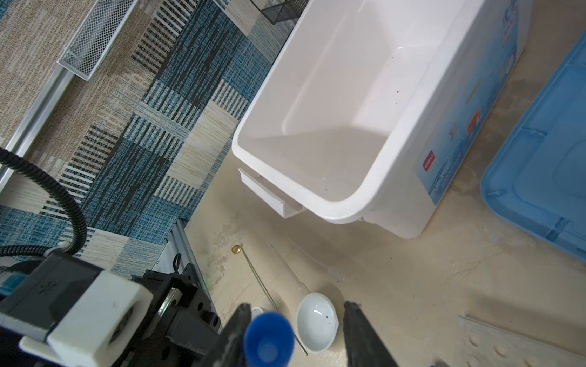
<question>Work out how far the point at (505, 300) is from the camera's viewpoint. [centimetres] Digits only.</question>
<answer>21.5</answer>
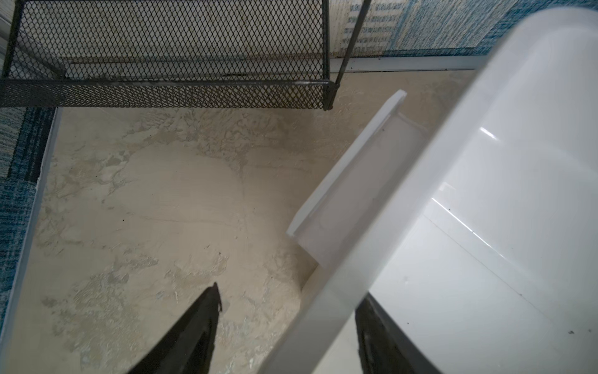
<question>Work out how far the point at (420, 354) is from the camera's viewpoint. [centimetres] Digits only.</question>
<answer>6.1</answer>
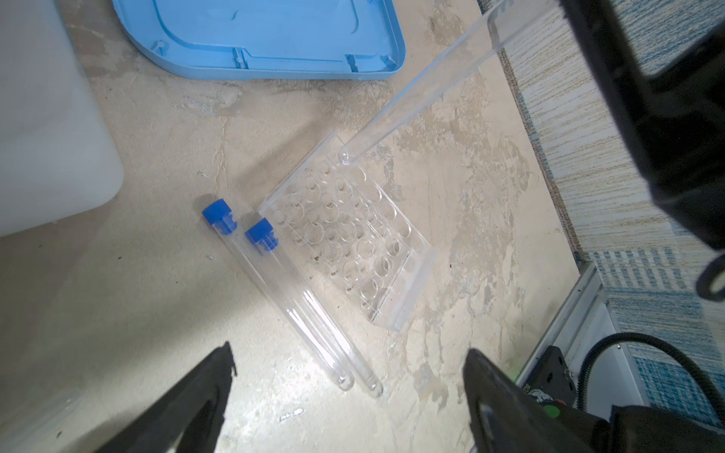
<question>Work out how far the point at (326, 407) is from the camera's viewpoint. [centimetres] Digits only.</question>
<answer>18.9</answer>
